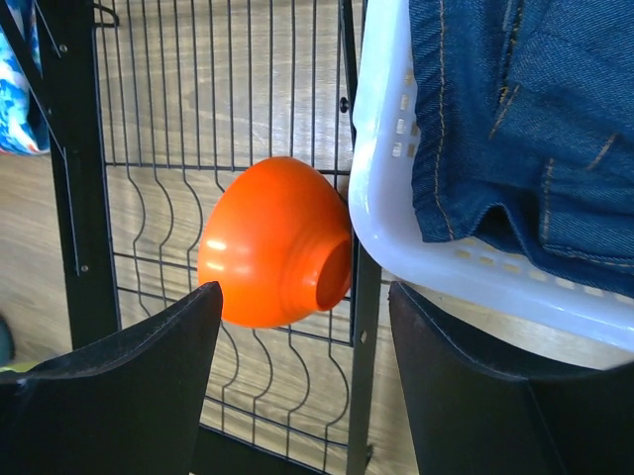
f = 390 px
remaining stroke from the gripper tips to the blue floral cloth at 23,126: 24.9 cm
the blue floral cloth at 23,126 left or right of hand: Left
